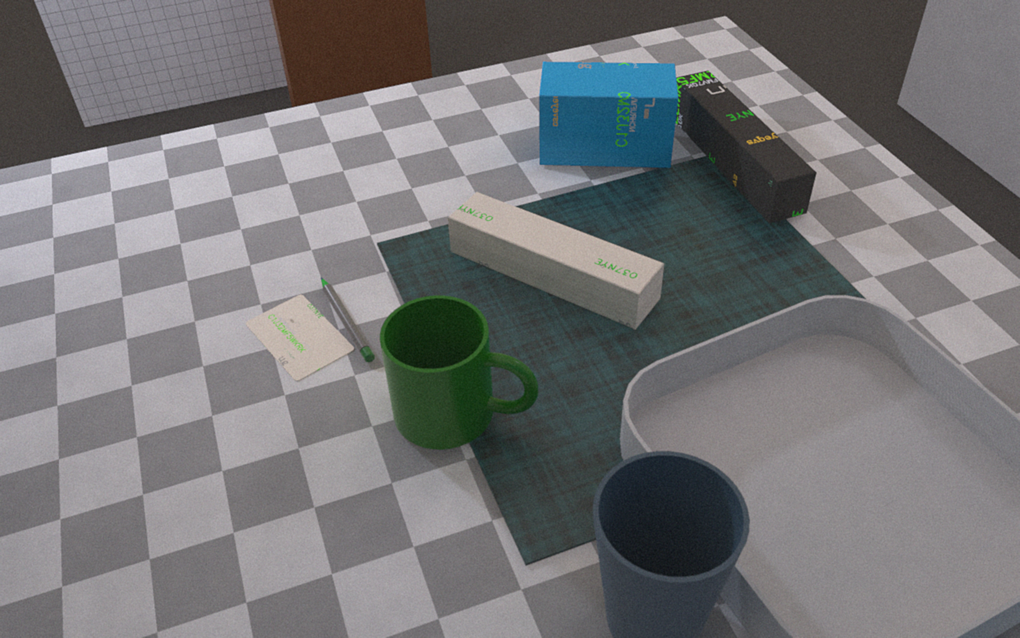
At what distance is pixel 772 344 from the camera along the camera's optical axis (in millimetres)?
712

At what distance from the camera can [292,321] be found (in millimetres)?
763

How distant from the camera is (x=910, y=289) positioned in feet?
2.529

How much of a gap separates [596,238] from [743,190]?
7.23 inches

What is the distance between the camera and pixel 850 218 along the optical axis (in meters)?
0.841

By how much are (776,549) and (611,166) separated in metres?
0.436

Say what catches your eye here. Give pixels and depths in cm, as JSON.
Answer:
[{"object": "card", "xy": [299, 337], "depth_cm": 75.0}, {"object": "cup", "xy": [668, 538], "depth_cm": 55.8}]

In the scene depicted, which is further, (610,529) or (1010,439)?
(1010,439)

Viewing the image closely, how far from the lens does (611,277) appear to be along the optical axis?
28.70 inches

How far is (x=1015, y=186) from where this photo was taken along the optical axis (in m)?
1.862

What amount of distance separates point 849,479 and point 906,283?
227 mm

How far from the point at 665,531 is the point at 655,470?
0.175 feet

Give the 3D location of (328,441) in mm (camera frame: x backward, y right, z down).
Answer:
(-673, -132, 89)

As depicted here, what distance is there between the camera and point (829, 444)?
0.651 m

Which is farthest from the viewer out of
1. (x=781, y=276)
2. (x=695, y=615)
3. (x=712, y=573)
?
(x=781, y=276)

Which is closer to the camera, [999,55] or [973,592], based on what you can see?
[973,592]

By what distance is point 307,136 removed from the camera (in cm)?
96.4

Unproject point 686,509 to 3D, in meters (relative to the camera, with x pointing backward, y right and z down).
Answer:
(-0.537, 0.102, 0.110)
